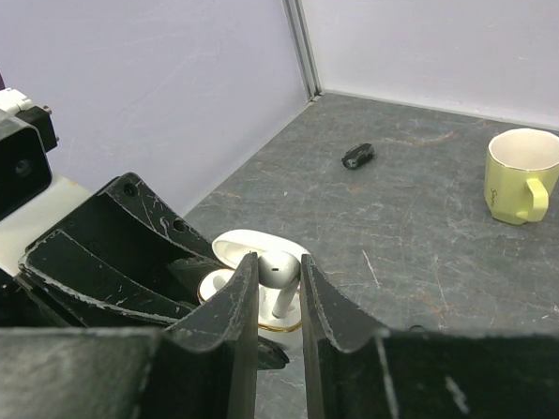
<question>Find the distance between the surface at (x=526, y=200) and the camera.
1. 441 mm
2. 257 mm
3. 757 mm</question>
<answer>1. 441 mm</answer>
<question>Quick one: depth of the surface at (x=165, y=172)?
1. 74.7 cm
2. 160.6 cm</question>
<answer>1. 74.7 cm</answer>
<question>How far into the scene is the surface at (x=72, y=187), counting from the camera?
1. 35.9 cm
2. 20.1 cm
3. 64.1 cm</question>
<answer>2. 20.1 cm</answer>
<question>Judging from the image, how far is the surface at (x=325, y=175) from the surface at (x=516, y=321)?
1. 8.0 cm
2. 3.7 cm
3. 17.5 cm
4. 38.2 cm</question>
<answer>4. 38.2 cm</answer>
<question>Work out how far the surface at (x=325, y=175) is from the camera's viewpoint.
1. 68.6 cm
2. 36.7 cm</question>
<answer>1. 68.6 cm</answer>
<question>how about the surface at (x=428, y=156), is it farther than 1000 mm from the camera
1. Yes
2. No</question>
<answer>2. No</answer>
